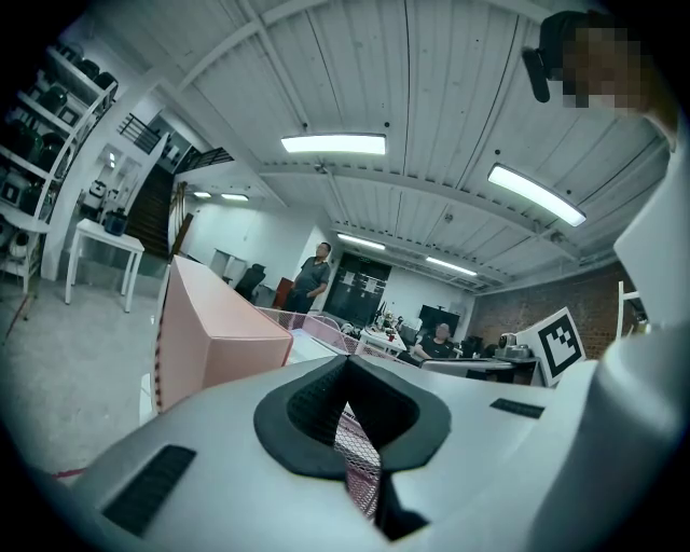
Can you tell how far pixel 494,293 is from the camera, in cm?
362.1 centimeters
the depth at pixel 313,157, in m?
2.137 meters
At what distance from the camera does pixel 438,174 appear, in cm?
166.5 centimeters
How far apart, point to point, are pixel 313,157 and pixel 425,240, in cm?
279.1 centimeters
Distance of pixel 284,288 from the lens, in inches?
125.2 inches
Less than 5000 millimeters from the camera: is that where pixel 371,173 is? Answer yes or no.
Yes
